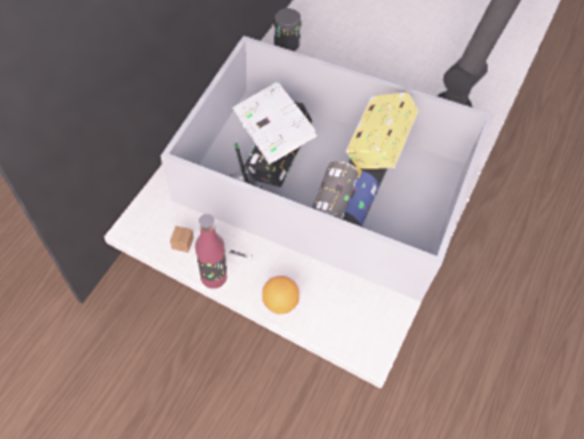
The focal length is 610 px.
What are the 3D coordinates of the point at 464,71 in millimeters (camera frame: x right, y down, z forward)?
(391, -337, 1426)

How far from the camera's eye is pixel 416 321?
6.425 ft

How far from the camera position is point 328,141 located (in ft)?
4.966

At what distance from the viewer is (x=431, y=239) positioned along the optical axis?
1.379 m

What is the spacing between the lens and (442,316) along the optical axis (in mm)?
1972

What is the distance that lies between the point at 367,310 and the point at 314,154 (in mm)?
416

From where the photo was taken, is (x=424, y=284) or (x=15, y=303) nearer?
(x=424, y=284)

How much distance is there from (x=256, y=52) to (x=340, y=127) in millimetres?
278

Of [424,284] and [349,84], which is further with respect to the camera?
[349,84]

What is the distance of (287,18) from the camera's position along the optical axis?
5.254 feet

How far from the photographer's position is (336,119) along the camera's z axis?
1.547m

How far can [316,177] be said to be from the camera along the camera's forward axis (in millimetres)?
1455

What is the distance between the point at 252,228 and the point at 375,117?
14.20 inches

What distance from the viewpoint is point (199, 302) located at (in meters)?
1.951

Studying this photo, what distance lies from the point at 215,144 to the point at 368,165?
0.393 metres

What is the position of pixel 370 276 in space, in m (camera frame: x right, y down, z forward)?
(0.164, 0.120, 1.301)
